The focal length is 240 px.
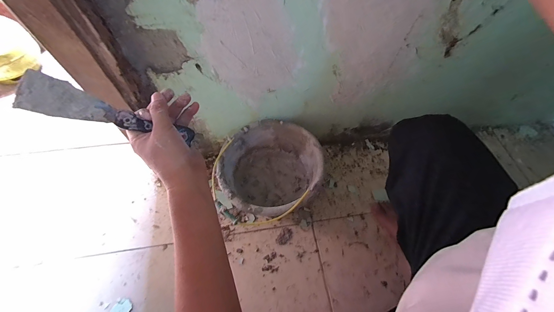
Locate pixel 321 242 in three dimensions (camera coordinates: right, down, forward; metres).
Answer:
(0.139, 0.272, 0.745)

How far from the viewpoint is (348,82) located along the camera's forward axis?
2.100ft

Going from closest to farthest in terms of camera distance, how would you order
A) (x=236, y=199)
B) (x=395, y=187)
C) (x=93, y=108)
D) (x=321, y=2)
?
(x=93, y=108)
(x=321, y=2)
(x=395, y=187)
(x=236, y=199)

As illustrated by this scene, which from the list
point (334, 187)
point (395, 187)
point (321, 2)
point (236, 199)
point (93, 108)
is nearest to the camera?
point (93, 108)

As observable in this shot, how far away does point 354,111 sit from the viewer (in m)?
0.758

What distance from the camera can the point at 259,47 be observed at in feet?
1.675

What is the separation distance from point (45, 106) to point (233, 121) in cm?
46.4

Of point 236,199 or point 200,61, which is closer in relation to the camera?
point 200,61

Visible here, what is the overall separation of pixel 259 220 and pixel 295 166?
0.220 metres

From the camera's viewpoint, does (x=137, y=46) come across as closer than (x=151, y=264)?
Yes

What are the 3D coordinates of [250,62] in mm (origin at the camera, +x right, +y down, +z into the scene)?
(-62, -215, 541)

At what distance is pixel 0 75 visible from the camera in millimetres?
1025

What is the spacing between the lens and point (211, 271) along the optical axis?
0.331 metres

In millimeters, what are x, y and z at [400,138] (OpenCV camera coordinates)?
(265, -38, 506)

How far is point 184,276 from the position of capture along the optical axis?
30.7 cm

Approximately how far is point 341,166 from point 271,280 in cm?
44.8

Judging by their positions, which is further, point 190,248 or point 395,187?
point 395,187

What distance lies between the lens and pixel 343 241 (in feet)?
2.438

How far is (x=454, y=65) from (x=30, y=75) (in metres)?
0.875

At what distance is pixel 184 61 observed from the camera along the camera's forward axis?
0.515 m

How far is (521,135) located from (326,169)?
2.808 ft

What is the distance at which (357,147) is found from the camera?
35.76 inches

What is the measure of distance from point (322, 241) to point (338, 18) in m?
0.610
